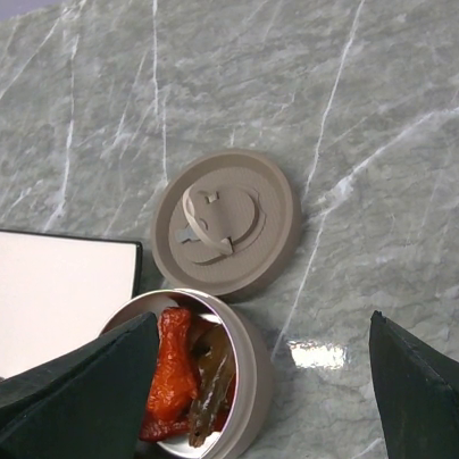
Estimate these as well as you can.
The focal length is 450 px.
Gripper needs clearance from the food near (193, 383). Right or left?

right

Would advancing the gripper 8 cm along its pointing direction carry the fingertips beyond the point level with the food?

yes

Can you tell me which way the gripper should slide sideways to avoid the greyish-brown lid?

right

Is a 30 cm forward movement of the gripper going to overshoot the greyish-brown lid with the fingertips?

yes

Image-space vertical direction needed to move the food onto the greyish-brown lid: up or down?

up

